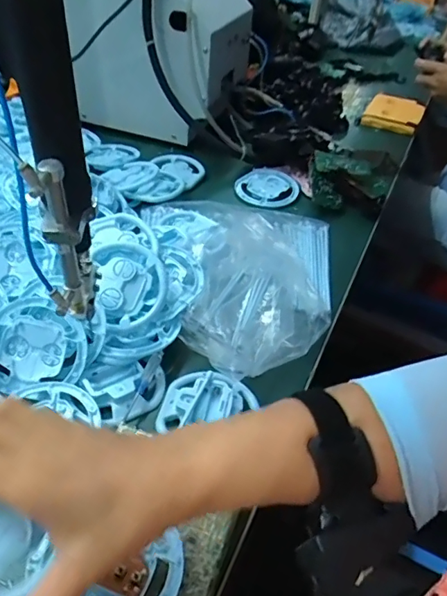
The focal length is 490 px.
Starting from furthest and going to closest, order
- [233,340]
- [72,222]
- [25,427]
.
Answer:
[233,340] > [72,222] > [25,427]

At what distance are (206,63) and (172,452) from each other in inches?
27.78

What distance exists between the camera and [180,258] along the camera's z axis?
0.57 meters

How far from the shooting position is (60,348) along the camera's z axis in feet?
1.60

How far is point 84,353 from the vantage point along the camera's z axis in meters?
0.49

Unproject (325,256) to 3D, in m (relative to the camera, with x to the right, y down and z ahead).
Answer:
(0.152, -0.063, 0.733)

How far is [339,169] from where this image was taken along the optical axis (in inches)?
31.86

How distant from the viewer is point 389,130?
1.09 m

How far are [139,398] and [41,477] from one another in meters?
0.24

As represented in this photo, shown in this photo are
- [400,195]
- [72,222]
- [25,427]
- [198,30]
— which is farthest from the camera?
[400,195]

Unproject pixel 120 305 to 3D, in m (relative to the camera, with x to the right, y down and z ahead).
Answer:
(-0.112, 0.009, 0.525)

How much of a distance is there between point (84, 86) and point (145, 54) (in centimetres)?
16.8

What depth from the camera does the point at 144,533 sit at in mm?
255

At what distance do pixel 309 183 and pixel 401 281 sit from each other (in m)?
0.63

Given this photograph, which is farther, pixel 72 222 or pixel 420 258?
pixel 420 258

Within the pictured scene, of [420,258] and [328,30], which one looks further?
[328,30]

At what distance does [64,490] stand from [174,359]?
1.041ft

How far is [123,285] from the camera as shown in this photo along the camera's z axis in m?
0.53

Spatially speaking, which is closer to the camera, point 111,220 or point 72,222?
point 72,222

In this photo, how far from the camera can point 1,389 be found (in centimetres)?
48.0

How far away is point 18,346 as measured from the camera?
48.9 cm

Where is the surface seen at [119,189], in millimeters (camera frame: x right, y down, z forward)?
(-162, -169, 753)

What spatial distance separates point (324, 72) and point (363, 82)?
14.9 cm
